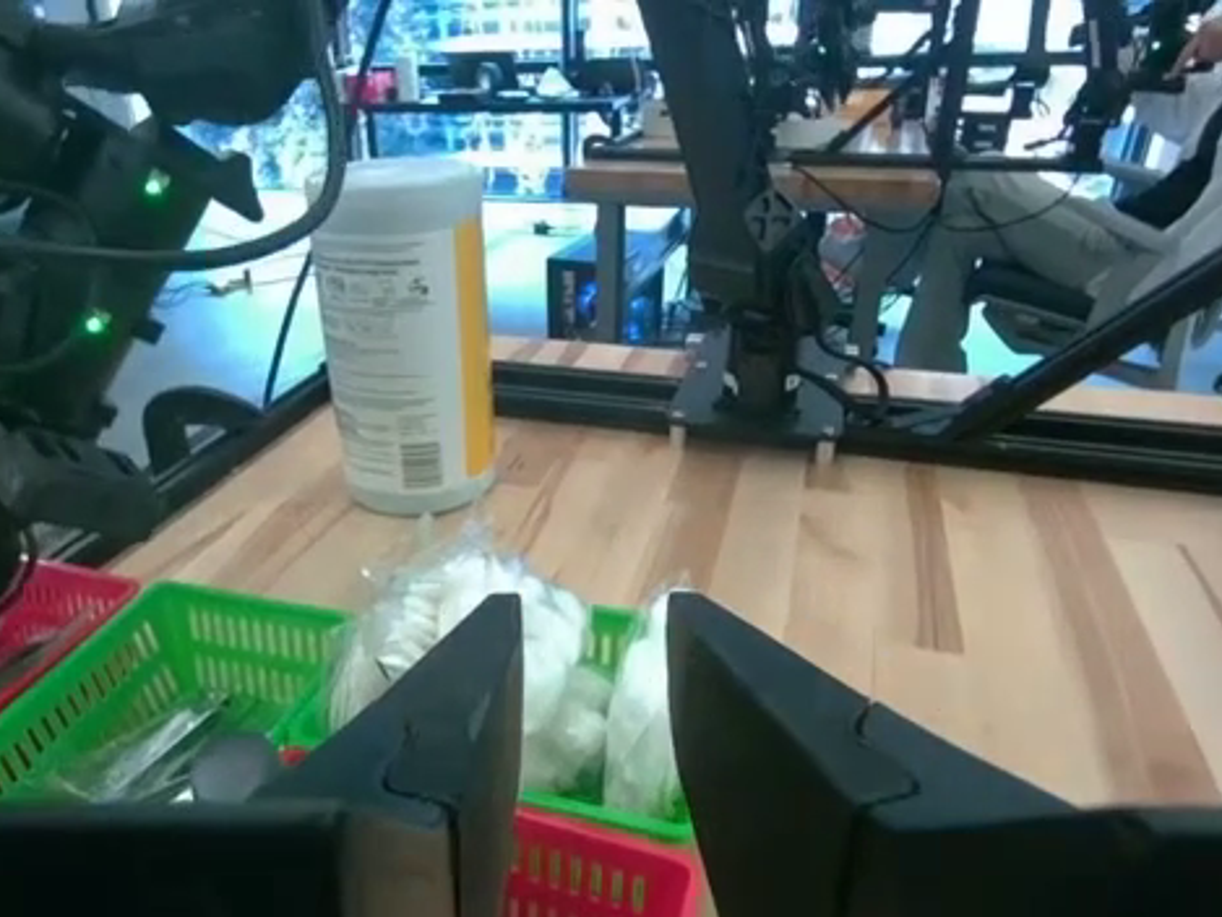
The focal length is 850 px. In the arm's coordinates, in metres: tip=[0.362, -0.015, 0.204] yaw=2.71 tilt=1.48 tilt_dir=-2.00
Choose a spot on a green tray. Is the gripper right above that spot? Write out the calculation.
Green tray: pixel (196, 642)
Where the gripper would land: below the image
Offset right in the image ≈ -0.175 m
Offset up in the image ≈ 0.239 m
Image right, in the arm's axes = (cos(yaw), sin(yaw)) = (cos(2.71), sin(2.71)) = (-0.908, 0.418)
Image up, in the arm's axes = (-sin(yaw), cos(yaw)) = (-0.418, -0.908)
Move = offset right × image right + offset up × image up = -0.175 × (-0.908, 0.418) + 0.239 × (-0.418, -0.908) = (0.059, -0.290) m
Target = tip + move = (0.362, -0.015) + (0.059, -0.290) = (0.421, -0.305) m
Length of the move = √(0.059² + (-0.290)²) = 0.296 m
Lined up (within 0.02 m)? 0.296 ≥ 0.02, so no
